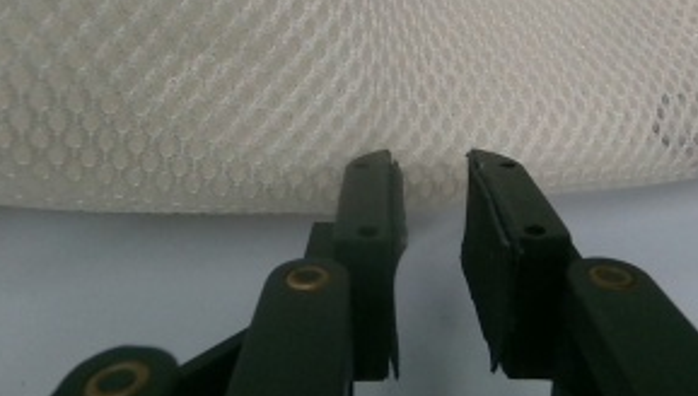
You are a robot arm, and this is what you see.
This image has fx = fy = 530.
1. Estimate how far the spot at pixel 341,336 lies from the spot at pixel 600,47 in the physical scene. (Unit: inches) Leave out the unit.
5.0
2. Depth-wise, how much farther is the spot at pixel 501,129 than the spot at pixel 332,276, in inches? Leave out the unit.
2.1
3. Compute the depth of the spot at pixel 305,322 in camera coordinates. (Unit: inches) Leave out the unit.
2.5
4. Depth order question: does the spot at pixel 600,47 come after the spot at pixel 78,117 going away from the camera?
Yes
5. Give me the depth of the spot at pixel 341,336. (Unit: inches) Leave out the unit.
2.4
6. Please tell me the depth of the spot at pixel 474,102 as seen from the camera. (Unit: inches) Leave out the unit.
5.0
